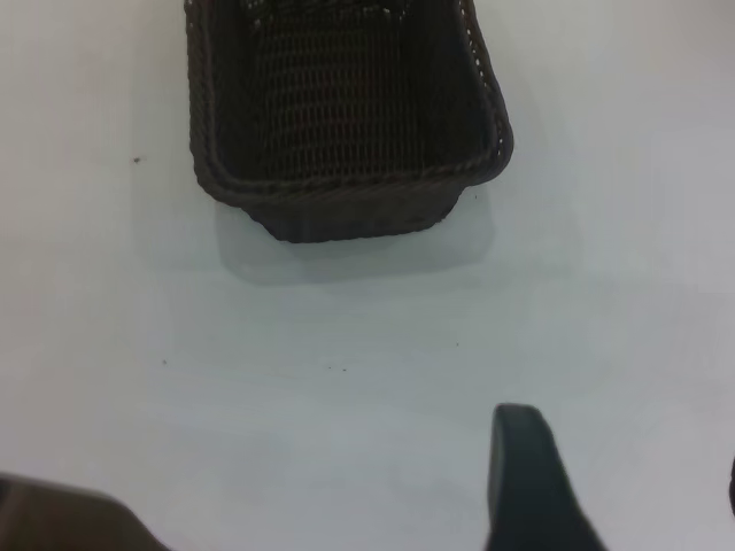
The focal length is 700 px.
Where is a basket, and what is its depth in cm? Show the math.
Position in the image: (346, 207)
Edges: (190, 121), (509, 121)
Span in pixels = 509 − 190 = 319 px
Real span ≈ 19.1 cm
Depth = focal length × real span / span in pixels = 700 × 19.1 / 319 = 41.9 cm
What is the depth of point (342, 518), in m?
0.415
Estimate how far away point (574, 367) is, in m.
0.470
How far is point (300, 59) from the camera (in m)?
0.575
